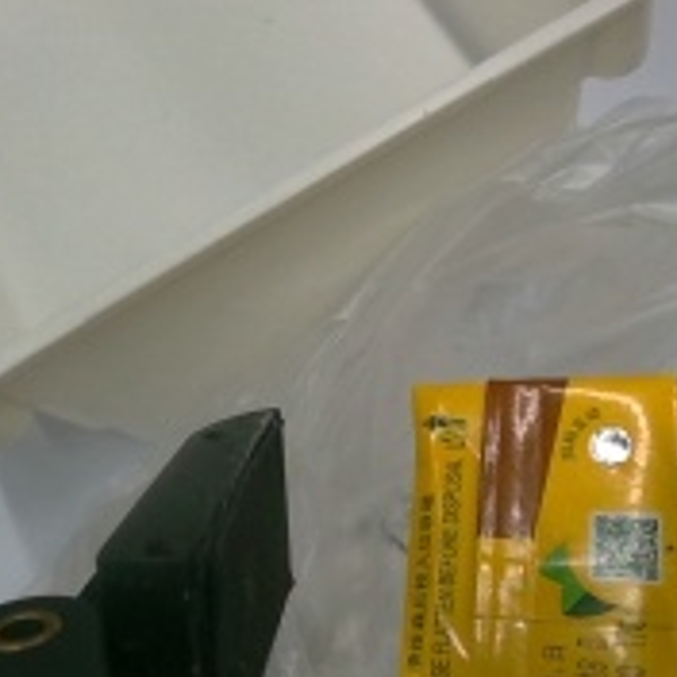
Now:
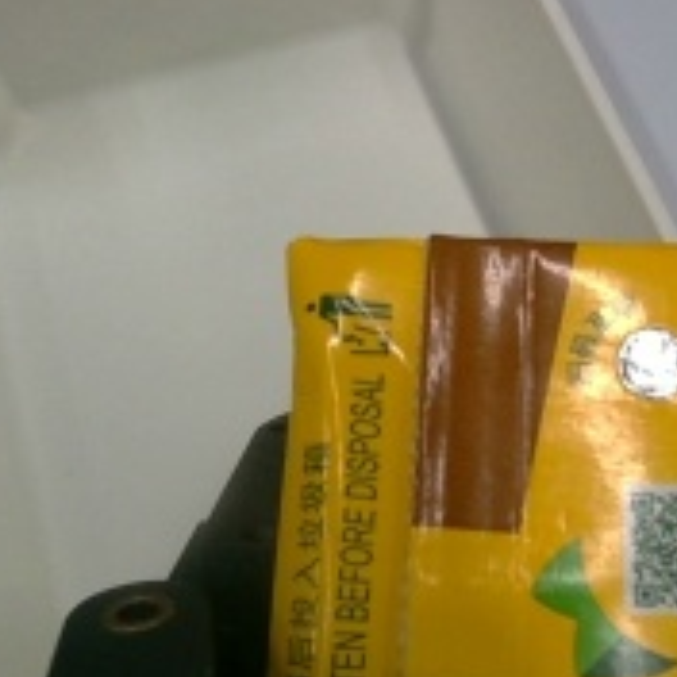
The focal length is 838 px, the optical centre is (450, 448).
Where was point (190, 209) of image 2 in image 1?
out of view
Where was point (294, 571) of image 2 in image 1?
moved
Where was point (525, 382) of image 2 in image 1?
moved
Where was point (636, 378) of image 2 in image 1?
moved
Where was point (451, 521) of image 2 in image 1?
moved
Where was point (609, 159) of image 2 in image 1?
out of view
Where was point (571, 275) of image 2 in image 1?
moved
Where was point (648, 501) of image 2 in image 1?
moved
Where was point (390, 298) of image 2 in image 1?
moved
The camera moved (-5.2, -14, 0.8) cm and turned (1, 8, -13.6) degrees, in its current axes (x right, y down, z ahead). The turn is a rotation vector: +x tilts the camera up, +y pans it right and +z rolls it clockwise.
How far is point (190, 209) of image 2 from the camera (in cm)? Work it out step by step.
Same point in image 1: out of view, so can't triangulate
Estimated depth ~ 29.4 cm
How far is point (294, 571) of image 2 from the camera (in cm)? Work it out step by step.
Same point in image 1: it moved, so can't triangulate
Estimated depth ~ 7.8 cm
